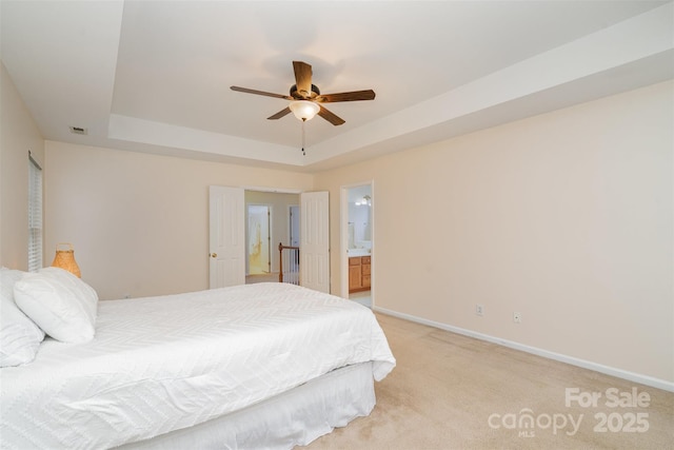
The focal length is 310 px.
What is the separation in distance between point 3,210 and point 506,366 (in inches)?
165

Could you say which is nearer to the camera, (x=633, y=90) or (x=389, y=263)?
(x=633, y=90)

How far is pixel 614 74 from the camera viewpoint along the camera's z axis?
230cm

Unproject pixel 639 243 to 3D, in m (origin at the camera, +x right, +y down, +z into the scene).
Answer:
(2.49, 0.16, 2.54)

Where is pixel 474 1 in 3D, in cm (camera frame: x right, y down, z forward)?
(87, -141, 195)

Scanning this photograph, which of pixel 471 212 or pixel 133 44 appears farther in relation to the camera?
pixel 471 212

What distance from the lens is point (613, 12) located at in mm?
2057

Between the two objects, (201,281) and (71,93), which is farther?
(201,281)

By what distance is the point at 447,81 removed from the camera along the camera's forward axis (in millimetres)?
2955

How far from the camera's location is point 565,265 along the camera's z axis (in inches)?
116

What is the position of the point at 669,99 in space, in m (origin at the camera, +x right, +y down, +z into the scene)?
(2.57, -0.97, 2.38)

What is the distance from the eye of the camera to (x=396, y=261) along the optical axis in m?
4.58

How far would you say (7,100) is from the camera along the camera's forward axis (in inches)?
86.9

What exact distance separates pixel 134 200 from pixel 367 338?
3886 mm

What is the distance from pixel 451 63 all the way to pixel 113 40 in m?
2.49

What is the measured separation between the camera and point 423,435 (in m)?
1.90

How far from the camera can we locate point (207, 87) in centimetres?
307

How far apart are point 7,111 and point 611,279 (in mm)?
4932

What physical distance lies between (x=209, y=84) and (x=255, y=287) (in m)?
2.01

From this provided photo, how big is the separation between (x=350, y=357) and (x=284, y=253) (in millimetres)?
7081

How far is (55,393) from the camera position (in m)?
1.23

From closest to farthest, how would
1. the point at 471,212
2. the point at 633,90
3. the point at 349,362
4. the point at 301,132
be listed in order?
the point at 349,362
the point at 633,90
the point at 471,212
the point at 301,132

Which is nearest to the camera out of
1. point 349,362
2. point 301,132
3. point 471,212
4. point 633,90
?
point 349,362
